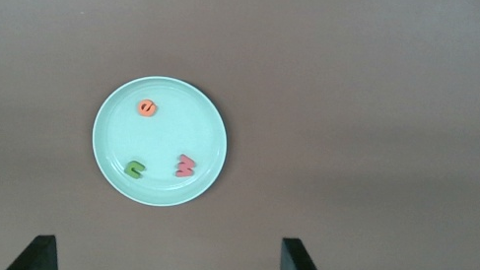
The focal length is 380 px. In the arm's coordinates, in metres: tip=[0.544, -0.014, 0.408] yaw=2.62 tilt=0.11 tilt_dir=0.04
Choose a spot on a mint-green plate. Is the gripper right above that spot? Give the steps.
Mint-green plate: pixel (185, 126)
Spot straight below the gripper: (212, 103)
Error right in the picture ≈ -0.041 m
Error up in the picture ≈ -0.039 m
Picture right, in the arm's axes = (cos(yaw), sin(yaw)) = (cos(2.62), sin(2.62)) = (-0.867, 0.498)
Picture up, in the arm's axes = (-sin(yaw), cos(yaw)) = (-0.498, -0.867)
Move = error right × picture right + error up × picture up = -0.041 × (-0.867, 0.498) + (-0.039) × (-0.498, -0.867) = (0.055, 0.013) m
Target = tip + move = (0.544, -0.014) + (0.055, 0.013) = (0.599, -0.001) m
Distance to move = √(0.055² + 0.013²) = 0.057 m
Lined up (within 0.02 m)? 0.057 ≥ 0.02, so no
